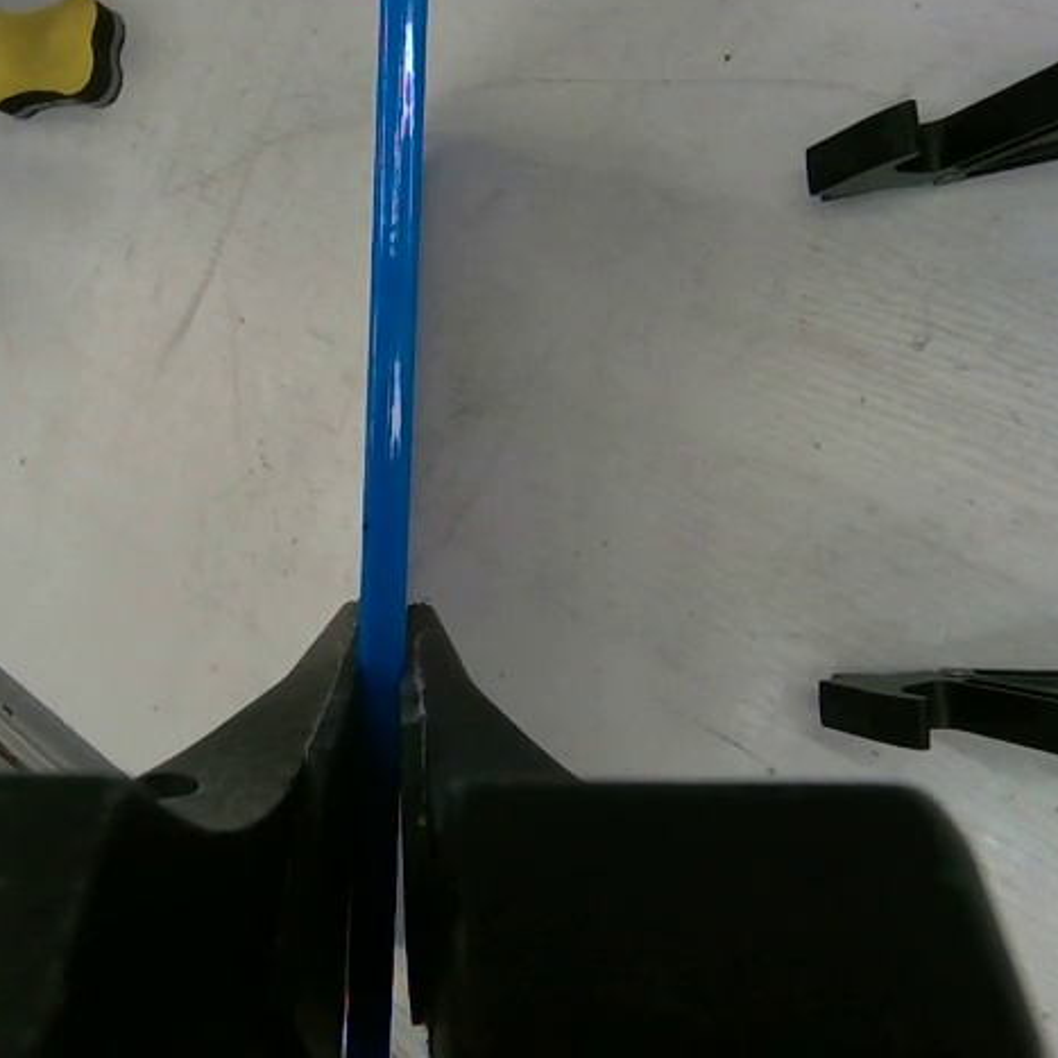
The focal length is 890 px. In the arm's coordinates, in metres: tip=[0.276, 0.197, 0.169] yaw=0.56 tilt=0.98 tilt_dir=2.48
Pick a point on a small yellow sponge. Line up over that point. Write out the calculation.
Small yellow sponge: at (55, 55)
Where the gripper would land: (619, 584)
Offset right in the picture ≈ -0.230 m
Offset up in the picture ≈ 0.211 m
Picture right, in the arm's axes = (cos(yaw), sin(yaw)) = (cos(0.56), sin(0.56)) = (0.847, 0.531)
Picture up, in the arm's axes = (-sin(yaw), cos(yaw)) = (-0.531, 0.847)
Move = offset right · picture right + offset up · picture up = -0.230 · (0.847, 0.531) + 0.211 · (-0.531, 0.847) = (-0.307, 0.057) m
Goal = tip + move = (0.276, 0.197) + (-0.307, 0.057) = (-0.031, 0.254) m
Length of the move = √((-0.307)² + 0.057²) = 0.312 m
Lined up before moving (within 0.02 m)? 0.312 ≥ 0.02, so no
